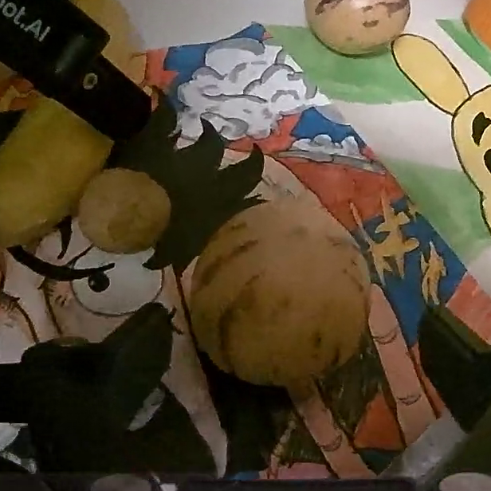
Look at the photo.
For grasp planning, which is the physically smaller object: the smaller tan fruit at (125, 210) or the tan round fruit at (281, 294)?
the smaller tan fruit
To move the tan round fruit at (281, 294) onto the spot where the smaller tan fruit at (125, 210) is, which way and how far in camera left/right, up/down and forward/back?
left 4.8 centimeters, up 1.9 centimeters and forward 2.8 centimeters
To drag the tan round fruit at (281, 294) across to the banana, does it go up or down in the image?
up
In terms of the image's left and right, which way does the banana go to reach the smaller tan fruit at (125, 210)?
right
